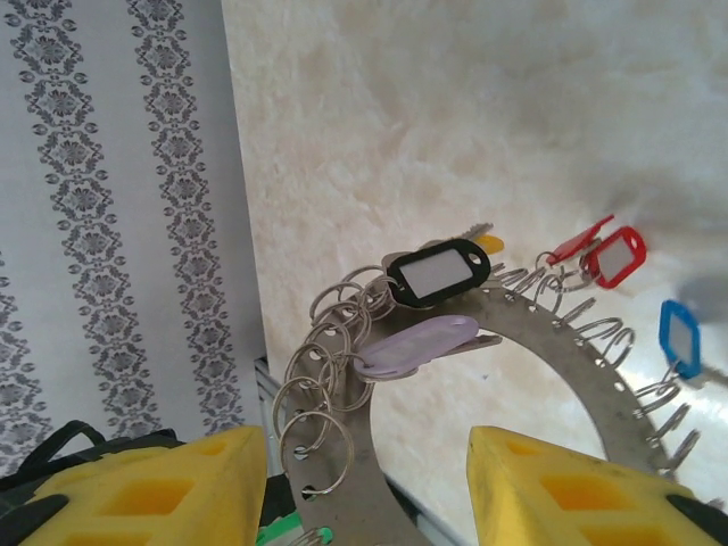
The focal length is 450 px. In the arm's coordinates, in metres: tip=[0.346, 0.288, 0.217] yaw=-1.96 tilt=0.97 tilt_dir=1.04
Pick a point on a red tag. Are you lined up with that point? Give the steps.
Red tag: at (620, 253)
Spot straight below the gripper: right of the picture
Error right in the picture ≈ -0.046 m
Error up in the picture ≈ -0.003 m
Picture right, in the arm's axes = (cos(yaw), sin(yaw)) = (cos(-1.96), sin(-1.96)) = (-0.379, -0.925)
Picture up, in the arm's axes = (-sin(yaw), cos(yaw)) = (0.925, -0.379)
Move = error right * picture right + error up * picture up = -0.046 * (-0.379, -0.925) + (-0.003) * (0.925, -0.379) = (0.015, 0.044) m
Target = tip + move = (0.346, 0.288) + (0.015, 0.044) = (0.361, 0.332) m
Distance to move = sqrt(0.015^2 + 0.044^2) = 0.046 m
Lined up (within 0.02 m)? 0.046 >= 0.02, so no
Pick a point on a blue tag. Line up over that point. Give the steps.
Blue tag: at (678, 324)
Spot straight below the gripper: right of the picture
Error right in the picture ≈ -0.013 m
Error up in the picture ≈ -0.032 m
Picture right, in the arm's axes = (cos(yaw), sin(yaw)) = (cos(-1.96), sin(-1.96)) = (-0.379, -0.925)
Picture up, in the arm's axes = (-sin(yaw), cos(yaw)) = (0.925, -0.379)
Move = error right * picture right + error up * picture up = -0.013 * (-0.379, -0.925) + (-0.032) * (0.925, -0.379) = (-0.025, 0.024) m
Target = tip + move = (0.346, 0.288) + (-0.025, 0.024) = (0.321, 0.312) m
Distance to move = sqrt((-0.025)^2 + 0.024^2) = 0.035 m
Lined up to begin with (within 0.02 m)? 0.035 >= 0.02, so no
